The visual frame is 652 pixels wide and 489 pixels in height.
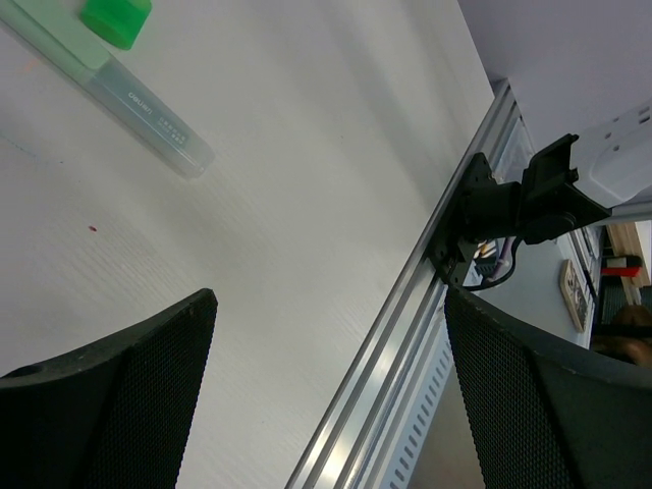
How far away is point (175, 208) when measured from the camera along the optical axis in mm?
236

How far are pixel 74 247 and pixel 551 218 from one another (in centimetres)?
39.4

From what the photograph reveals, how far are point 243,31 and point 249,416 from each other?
26.5 cm

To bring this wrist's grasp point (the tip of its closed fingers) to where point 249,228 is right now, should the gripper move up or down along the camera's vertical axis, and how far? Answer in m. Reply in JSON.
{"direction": "up", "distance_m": 0.030}

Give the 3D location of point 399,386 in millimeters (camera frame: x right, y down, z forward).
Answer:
(63, 131, 370)

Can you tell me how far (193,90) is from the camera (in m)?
0.250

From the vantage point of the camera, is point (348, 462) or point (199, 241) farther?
point (348, 462)

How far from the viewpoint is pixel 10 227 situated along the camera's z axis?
0.179 metres

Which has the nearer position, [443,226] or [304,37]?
[304,37]

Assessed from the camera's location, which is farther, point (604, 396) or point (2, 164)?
point (2, 164)

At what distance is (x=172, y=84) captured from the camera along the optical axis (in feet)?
0.789

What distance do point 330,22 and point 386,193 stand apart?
160 mm

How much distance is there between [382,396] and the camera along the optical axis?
353 millimetres

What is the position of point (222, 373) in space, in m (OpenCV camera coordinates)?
(-0.068, 0.079, 0.247)

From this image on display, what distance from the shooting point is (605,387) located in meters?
0.065

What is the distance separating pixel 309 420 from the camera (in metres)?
0.293

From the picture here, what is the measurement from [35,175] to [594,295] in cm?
105.0

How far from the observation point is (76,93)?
20.3 centimetres

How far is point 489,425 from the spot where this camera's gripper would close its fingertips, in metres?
0.068

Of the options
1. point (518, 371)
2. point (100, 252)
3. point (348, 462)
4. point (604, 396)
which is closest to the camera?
point (604, 396)

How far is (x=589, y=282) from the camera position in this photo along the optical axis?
902 mm

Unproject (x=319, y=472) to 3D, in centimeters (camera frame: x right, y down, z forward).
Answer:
(-0.9, 16.8, 29.5)

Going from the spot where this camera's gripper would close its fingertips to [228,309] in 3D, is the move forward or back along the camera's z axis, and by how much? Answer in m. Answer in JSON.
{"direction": "forward", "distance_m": 0.105}

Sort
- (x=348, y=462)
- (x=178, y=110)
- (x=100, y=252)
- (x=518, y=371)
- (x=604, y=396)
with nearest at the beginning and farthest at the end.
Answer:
1. (x=604, y=396)
2. (x=518, y=371)
3. (x=100, y=252)
4. (x=178, y=110)
5. (x=348, y=462)

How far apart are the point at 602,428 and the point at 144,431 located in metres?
0.094

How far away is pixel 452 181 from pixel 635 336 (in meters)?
3.466

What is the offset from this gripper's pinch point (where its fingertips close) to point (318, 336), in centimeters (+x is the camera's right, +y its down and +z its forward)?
(-0.9, 5.1, 15.8)
